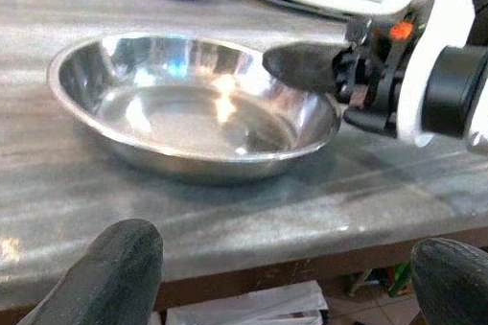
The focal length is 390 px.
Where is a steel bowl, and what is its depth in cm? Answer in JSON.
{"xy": [192, 109], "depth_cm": 24.0}
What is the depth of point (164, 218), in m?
0.169
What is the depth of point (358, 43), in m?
0.211
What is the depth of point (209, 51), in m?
0.273
